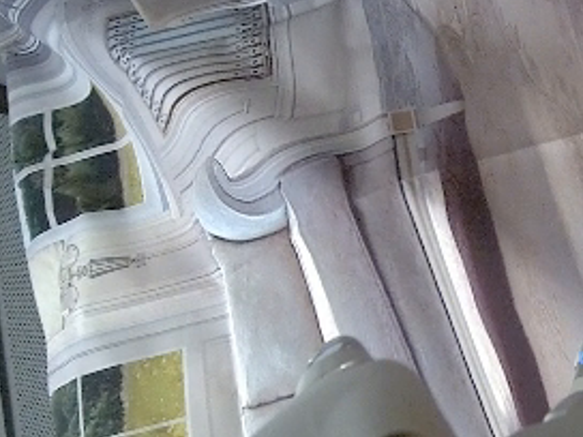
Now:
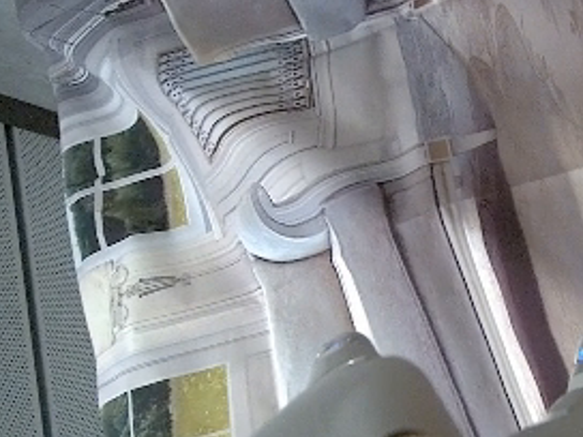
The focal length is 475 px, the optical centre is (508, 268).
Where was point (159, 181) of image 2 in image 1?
[114, 156]
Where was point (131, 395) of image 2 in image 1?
[81, 381]
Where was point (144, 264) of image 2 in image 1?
[96, 244]
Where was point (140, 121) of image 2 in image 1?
[93, 93]
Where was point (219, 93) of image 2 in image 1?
[172, 59]
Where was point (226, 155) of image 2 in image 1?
[179, 126]
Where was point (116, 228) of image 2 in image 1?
[67, 205]
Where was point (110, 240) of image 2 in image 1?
[60, 219]
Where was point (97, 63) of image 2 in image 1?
[44, 28]
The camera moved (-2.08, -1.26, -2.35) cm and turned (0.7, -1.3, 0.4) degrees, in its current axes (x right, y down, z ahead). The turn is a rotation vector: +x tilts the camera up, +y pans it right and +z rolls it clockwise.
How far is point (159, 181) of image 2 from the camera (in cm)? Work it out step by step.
Match in image 1: (114, 156)
Lens distortion: small, but non-square pixels can throw off triangulation
Estimated depth ≈ 68.0 cm
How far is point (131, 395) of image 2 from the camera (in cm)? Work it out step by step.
Match in image 1: (81, 381)
Lens distortion: small, but non-square pixels can throw off triangulation
Estimated depth ≈ 60.1 cm
